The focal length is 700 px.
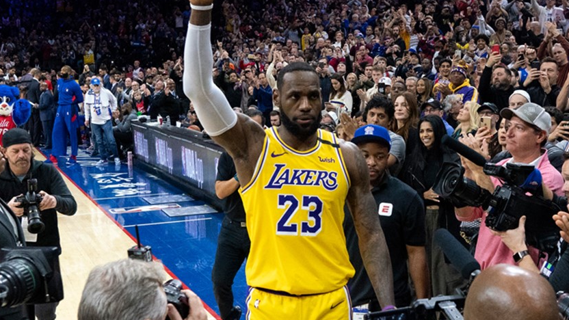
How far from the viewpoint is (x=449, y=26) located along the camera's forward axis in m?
14.4

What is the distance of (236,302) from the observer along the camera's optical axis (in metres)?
6.58

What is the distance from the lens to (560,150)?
5354mm

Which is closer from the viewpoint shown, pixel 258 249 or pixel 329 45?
pixel 258 249

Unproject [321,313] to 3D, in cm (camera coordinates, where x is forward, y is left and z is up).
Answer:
(322, -17, -70)

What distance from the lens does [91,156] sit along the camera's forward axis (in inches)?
654

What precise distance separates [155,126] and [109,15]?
15.9 metres

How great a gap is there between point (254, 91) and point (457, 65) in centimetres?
501

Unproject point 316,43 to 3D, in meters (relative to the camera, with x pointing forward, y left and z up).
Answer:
(16.53, -0.77, 2.77)

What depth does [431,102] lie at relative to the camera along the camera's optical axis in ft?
23.2

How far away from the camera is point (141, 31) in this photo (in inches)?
1039

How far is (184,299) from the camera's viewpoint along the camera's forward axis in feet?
7.95

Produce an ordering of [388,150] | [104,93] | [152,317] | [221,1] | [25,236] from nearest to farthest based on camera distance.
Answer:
[152,317] < [388,150] < [25,236] < [104,93] < [221,1]

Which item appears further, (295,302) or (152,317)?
(295,302)

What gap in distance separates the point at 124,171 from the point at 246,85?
3128 millimetres

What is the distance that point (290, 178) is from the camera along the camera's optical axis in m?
3.24

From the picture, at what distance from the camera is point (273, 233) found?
3229mm

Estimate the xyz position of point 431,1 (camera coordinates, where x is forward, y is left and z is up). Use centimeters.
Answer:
(1619, -342, 371)

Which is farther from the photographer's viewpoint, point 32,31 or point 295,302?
point 32,31

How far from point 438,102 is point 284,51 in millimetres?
8326

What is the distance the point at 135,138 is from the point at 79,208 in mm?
4408

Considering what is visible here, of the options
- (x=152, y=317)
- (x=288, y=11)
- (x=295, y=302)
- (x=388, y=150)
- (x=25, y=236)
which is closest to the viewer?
(x=152, y=317)

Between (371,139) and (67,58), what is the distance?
22483 millimetres
